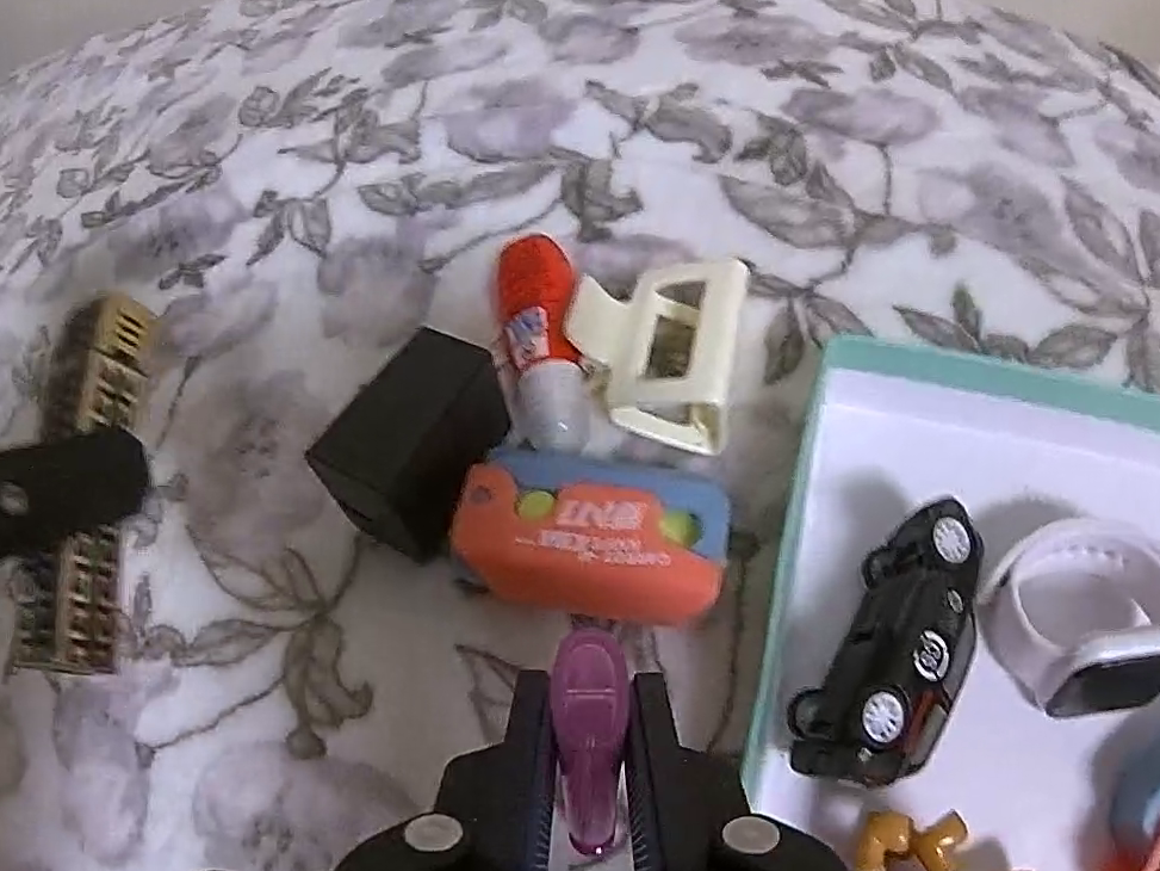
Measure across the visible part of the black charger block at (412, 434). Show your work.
Actual size ~ 3.7 cm
Opposite edges: (352, 400), (470, 467)
Size in the image = sqrt((470 - 352)**2 + (467 - 400)**2) = 136 px
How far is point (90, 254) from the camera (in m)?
0.304
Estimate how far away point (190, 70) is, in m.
0.391
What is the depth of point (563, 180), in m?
0.264
